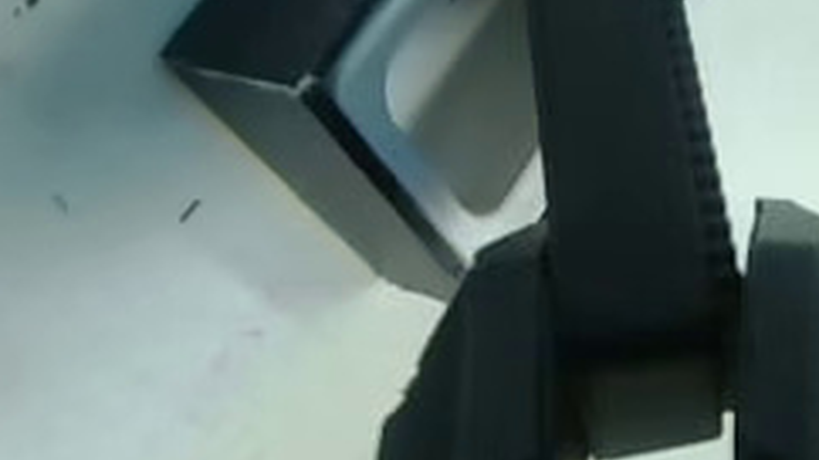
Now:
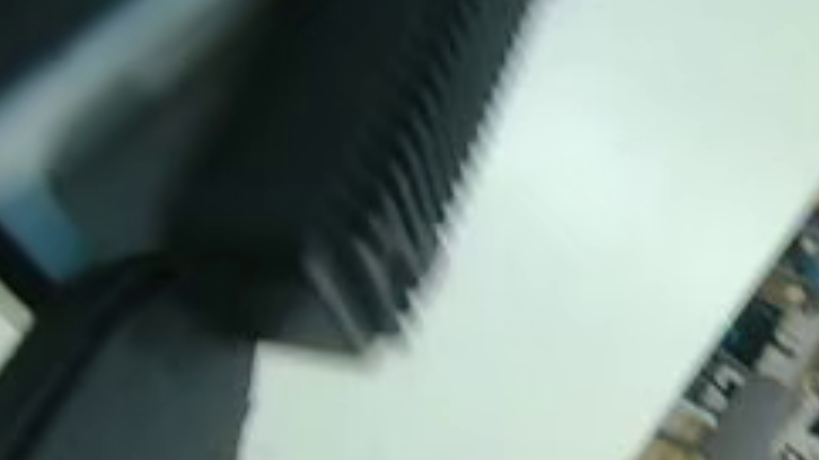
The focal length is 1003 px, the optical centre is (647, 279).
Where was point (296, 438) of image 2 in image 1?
hidden
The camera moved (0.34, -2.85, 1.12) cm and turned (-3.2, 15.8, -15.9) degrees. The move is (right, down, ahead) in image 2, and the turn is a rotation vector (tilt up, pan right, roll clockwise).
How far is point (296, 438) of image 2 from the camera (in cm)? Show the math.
Same point in image 1: hidden, so can't triangulate
Depth ≈ 22.4 cm
